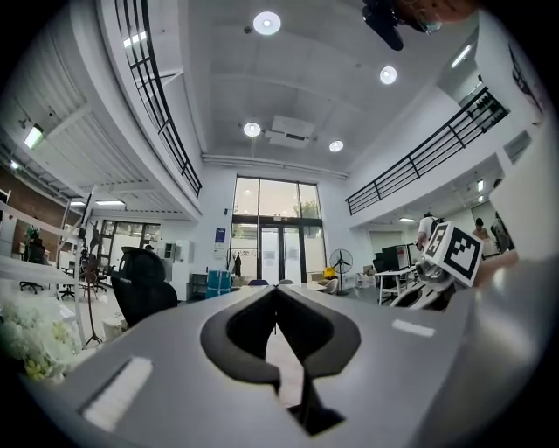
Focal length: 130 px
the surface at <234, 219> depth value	4.49 metres
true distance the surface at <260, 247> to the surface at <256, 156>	3.85 metres
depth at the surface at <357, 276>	4.42 metres
